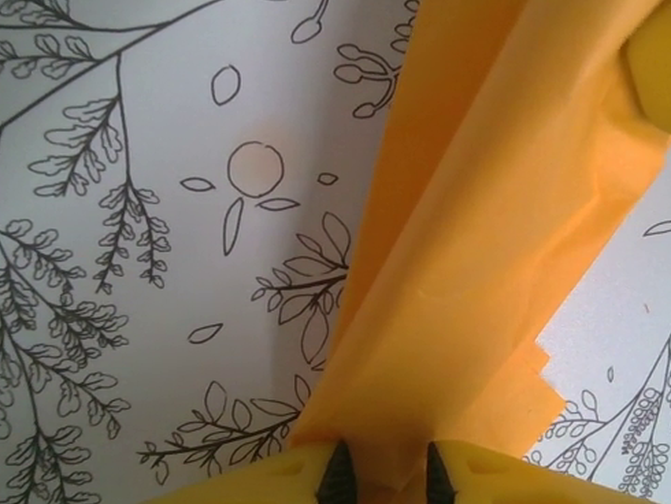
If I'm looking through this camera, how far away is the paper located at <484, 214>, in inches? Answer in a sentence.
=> The z-distance from the camera to the paper located at <484, 214> is 3.0 in.
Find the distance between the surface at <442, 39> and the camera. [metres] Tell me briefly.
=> The surface at <442, 39> sits 0.088 m from the camera.
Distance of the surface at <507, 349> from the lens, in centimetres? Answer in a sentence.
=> Measured from the camera, the surface at <507, 349> is 9.1 cm away.
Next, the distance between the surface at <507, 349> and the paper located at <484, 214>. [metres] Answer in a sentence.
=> Measured point to point, the surface at <507, 349> and the paper located at <484, 214> are 0.029 m apart.
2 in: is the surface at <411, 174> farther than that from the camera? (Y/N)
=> Y
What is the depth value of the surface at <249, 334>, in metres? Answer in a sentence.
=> From the lens, the surface at <249, 334> is about 0.090 m away.
